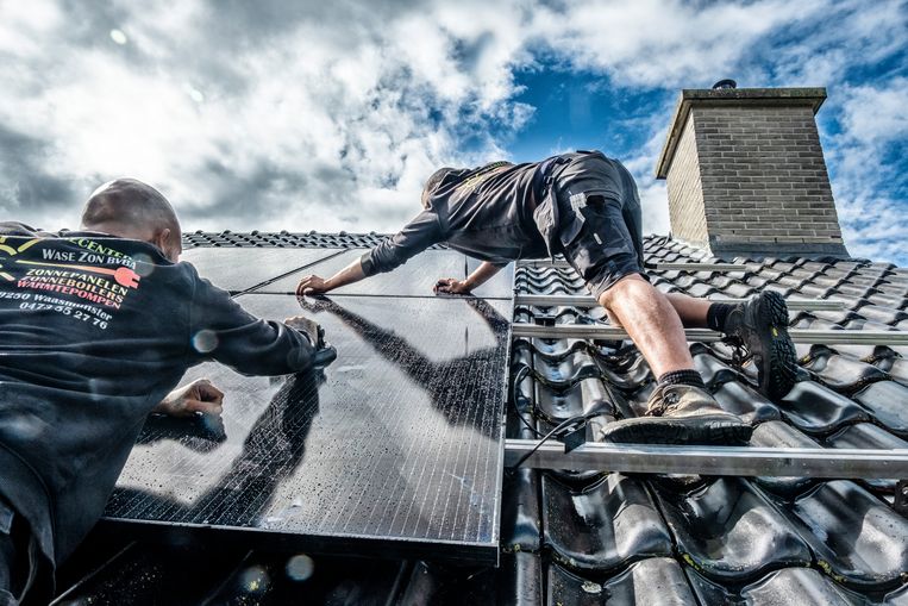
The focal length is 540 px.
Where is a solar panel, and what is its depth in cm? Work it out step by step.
Position in the image: (345, 437)
Edges: (110, 505), (502, 394)
Size in the image = sqrt((502 - 110)^2 + (505 - 394)^2) = 407 px
Physical size ≈ 86.0 cm
Depth = focal length * physical size / size in the image = 540 * 86.0 / 407 = 114.1 cm
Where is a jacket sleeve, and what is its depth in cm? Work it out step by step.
Position in the image: (243, 336)
Edges: (189, 310), (308, 367)
Size in the image = sqrt((308 - 189)^2 + (367 - 310)^2) = 132 px
Physical size ≈ 31.9 cm
Depth = focal length * physical size / size in the image = 540 * 31.9 / 132 = 130.5 cm
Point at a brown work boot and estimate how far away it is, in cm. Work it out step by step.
Position in the image: (680, 420)
Edges: (602, 428), (749, 425)
Size in the image = sqrt((749 - 602)^2 + (428 - 425)^2) = 147 px
Physical size ≈ 33.0 cm
Depth = focal length * physical size / size in the image = 540 * 33.0 / 147 = 121.2 cm
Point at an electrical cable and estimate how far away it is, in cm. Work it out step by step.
Position in the image: (555, 432)
Edges: (513, 466), (596, 412)
Size in the image = sqrt((596 - 513)^2 + (466 - 412)^2) = 99 px
Physical size ≈ 21.4 cm
Depth = focal length * physical size / size in the image = 540 * 21.4 / 99 = 116.7 cm
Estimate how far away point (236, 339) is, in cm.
129.8
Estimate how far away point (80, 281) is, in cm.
112.1
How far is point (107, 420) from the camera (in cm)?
100.4
